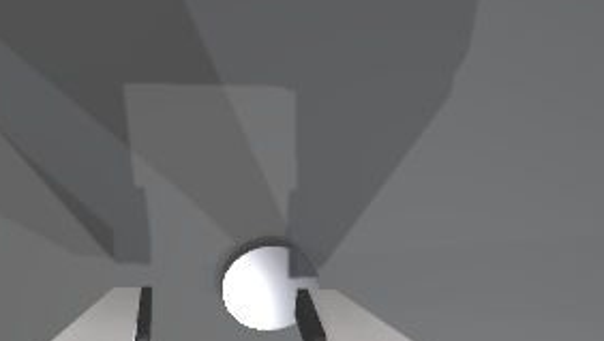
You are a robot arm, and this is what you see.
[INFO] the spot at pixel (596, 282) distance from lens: 14.5cm
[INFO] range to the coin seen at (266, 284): 12.7cm
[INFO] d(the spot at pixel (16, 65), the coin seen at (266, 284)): 7.0cm
